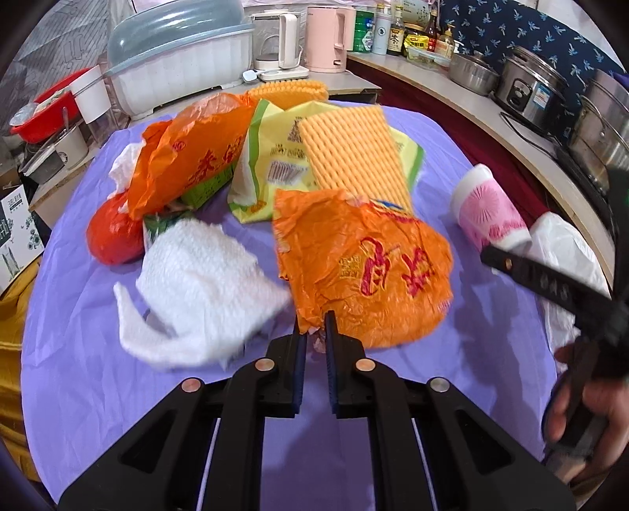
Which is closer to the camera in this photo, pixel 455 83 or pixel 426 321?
pixel 426 321

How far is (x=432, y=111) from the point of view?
0.515 metres

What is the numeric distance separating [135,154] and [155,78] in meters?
0.441

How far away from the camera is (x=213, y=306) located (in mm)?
119

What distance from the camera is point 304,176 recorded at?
19.0cm

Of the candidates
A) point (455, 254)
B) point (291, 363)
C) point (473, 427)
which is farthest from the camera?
point (455, 254)

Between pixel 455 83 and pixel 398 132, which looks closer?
pixel 398 132

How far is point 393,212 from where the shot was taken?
0.470 ft

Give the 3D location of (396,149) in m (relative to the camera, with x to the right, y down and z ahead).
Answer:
(0.064, -0.083, 0.171)

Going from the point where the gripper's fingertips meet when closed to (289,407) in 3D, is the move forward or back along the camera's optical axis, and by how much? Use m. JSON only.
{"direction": "back", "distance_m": 0.067}

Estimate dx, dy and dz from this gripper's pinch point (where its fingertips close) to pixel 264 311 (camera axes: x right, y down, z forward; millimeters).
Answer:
(-28, -3, 1)

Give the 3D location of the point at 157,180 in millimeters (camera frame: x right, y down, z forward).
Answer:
(-107, -51, 132)

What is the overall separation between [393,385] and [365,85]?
721 mm

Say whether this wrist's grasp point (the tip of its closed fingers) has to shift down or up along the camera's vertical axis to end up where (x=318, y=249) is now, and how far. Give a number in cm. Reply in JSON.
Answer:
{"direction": "up", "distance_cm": 3.8}

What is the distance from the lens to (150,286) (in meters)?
0.129

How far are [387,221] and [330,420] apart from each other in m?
0.136

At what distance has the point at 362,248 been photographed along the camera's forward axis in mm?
129

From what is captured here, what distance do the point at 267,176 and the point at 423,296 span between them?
14.8cm

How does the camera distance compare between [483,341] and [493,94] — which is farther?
[493,94]

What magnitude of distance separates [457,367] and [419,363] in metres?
0.039

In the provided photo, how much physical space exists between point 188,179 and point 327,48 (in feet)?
2.281

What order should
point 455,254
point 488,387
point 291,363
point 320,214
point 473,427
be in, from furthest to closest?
point 455,254 > point 488,387 > point 320,214 > point 291,363 > point 473,427

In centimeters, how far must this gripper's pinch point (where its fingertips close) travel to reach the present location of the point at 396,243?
6.4

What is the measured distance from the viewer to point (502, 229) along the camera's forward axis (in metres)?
0.158

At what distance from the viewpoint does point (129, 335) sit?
104 mm

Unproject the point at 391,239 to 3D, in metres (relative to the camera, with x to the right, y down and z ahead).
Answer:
(0.044, -0.009, 0.136)

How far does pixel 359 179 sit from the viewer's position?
0.533 feet
